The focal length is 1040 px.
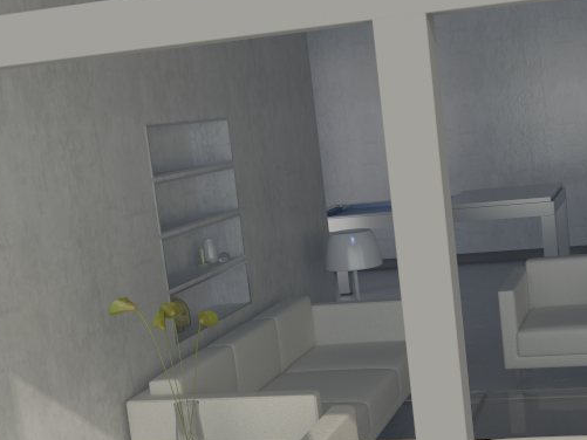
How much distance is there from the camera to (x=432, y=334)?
0.96m

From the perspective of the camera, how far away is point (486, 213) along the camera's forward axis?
782 centimetres

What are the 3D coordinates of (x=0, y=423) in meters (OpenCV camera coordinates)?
(-0.96, 0.67, 3.50)

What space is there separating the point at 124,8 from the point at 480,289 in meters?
8.11

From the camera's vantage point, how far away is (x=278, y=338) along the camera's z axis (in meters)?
5.30

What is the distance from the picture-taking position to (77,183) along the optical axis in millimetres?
4077

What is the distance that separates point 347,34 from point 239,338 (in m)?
6.14

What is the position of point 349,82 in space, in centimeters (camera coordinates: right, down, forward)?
(57, -138, 1050)

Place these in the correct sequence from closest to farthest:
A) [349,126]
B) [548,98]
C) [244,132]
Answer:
[244,132]
[548,98]
[349,126]

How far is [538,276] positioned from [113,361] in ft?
9.35

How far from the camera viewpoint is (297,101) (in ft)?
21.6

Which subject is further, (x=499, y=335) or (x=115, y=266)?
(x=499, y=335)

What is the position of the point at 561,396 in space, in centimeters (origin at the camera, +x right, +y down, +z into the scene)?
(128, 84, 485)

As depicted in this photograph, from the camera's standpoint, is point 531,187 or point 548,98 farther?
point 548,98

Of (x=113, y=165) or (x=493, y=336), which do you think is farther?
(x=493, y=336)

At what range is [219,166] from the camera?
5359 millimetres

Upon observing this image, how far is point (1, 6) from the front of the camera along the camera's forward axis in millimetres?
3719

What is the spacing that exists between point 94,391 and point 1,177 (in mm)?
934

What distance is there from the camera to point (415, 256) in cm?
95

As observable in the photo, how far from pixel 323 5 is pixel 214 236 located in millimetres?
4691

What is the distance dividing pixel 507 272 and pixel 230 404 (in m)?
6.00

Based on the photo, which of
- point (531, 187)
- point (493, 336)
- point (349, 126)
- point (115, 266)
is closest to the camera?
point (115, 266)

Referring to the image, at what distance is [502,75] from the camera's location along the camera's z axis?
32.8 ft
